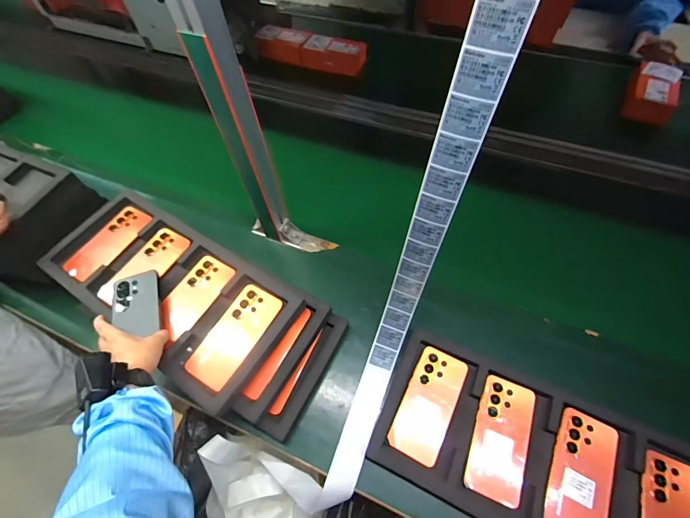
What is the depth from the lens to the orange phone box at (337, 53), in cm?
107.5
